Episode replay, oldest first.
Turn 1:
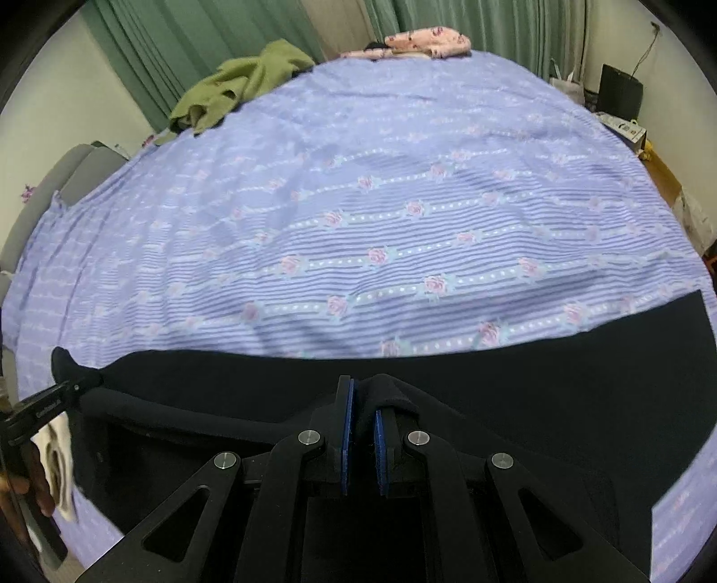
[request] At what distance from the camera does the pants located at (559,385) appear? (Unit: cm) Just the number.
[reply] 17
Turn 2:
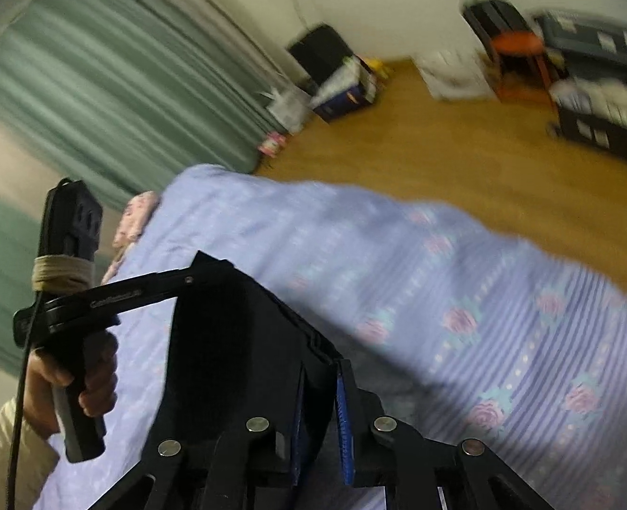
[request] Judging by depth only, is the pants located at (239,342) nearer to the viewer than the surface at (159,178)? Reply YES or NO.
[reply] YES
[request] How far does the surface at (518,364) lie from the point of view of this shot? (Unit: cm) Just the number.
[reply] 12
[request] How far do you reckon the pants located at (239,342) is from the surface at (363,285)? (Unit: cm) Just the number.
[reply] 10
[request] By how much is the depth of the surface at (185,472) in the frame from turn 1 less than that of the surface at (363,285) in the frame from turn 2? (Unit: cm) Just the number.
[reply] 8
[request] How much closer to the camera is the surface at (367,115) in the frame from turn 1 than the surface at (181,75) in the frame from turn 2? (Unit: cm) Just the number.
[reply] 112
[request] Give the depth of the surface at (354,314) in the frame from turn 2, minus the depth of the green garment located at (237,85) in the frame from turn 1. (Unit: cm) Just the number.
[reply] -37
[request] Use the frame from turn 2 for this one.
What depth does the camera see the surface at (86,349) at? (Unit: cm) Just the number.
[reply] 14
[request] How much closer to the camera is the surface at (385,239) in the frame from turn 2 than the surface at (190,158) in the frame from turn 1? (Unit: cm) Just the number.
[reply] 25
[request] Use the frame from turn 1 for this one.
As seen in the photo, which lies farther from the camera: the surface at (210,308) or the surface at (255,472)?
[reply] surface at (210,308)
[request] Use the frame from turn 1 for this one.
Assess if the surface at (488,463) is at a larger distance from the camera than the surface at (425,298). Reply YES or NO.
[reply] NO
